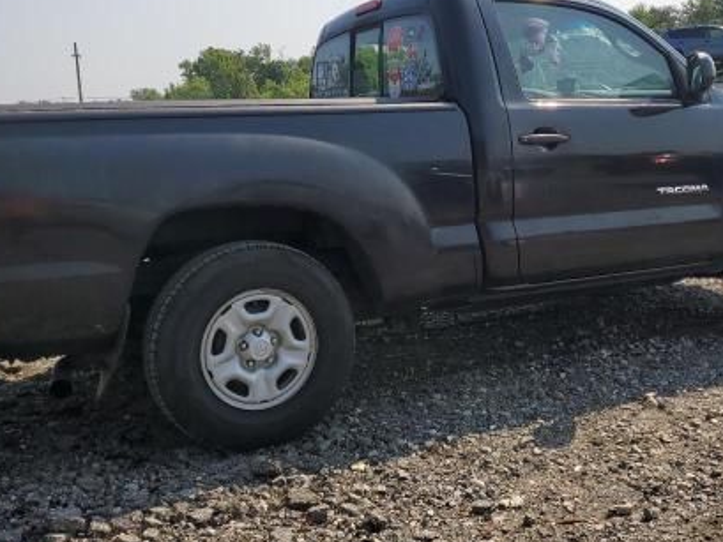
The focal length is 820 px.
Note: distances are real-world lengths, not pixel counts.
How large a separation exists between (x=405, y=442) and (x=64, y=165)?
1.73 m

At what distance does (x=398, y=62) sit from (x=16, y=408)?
99.5 inches

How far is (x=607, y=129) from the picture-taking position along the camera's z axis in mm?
3967

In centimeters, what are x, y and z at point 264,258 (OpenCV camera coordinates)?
(-38, -5, 327)

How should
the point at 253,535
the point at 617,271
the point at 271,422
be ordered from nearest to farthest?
the point at 253,535 → the point at 271,422 → the point at 617,271

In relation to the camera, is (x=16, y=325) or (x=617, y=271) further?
(x=617, y=271)

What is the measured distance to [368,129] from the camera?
134 inches

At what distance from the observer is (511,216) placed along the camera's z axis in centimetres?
376

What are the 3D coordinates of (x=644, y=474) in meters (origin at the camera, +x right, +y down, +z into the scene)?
(1.06, 0.76, 3.11)

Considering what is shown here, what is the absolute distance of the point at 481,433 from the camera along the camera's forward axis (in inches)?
139

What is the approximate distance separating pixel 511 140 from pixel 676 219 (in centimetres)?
110

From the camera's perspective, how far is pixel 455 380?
4.16 meters

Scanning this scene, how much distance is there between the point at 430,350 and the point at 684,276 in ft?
4.69

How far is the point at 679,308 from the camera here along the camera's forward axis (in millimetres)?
5387

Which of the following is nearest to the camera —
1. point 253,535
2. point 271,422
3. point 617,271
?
point 253,535

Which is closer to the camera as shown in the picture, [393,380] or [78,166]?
[78,166]

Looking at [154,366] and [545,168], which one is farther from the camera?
[545,168]

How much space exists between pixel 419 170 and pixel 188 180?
100cm

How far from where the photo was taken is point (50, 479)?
3.20m

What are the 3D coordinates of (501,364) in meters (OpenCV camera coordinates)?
(0.74, 0.49, 4.38)

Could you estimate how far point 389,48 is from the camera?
14.0ft

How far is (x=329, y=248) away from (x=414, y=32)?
120 centimetres

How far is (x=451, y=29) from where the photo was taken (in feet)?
12.4
